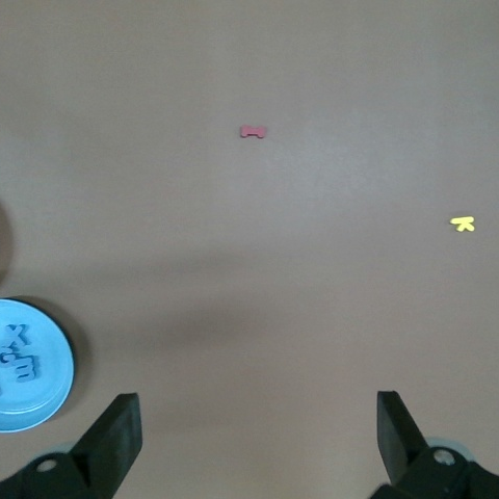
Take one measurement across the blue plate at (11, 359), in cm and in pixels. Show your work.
Real span ≈ 19.5 cm
Edge pixels: (12, 300), (12, 431)
Span in the image = 431 - 300 = 131 px
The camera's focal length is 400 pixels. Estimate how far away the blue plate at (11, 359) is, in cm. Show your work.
Depth = focal length * real span / span in the image = 400 * 19.5 / 131 = 59.5 cm
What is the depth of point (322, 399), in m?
0.62
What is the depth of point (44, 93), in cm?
55.6
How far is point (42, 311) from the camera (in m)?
0.59
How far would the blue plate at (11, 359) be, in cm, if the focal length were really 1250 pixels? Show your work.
Depth = focal length * real span / span in the image = 1250 * 19.5 / 131 = 186.1 cm
